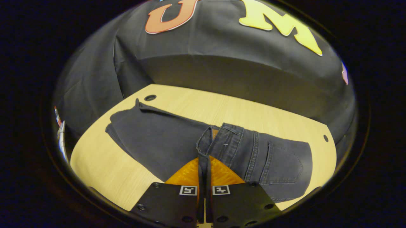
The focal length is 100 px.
Figure out whether the waist @ <218, 142> or the spot at <193, 92> is nearer the camera.
(a) the waist @ <218, 142>
(b) the spot at <193, 92>
a

How far back from the lens is the spot at <200, 157>?
(a) 3.5 in
(b) 5.5 in
b

How far from the camera would you say the spot at <157, 66> is?
(a) 15.7 in
(b) 7.3 in
(c) 3.4 in
a

Which is farther away in this picture, the spot at <227, 84> or the jeans @ <158, 139>?
(a) the jeans @ <158, 139>
(b) the spot at <227, 84>
b

Give an estimate of the distance between the jeans @ <158, 139> and the waist @ <218, 142>.
(a) 2.8 in
(b) 1.5 in
(c) 5.5 in
(d) 0.8 in
c

I want to know how far the spot at <157, 66> is from the spot at <166, 52>.
(a) 8.2 in
(b) 3.9 in
(c) 5.7 in
(d) 2.7 in
b

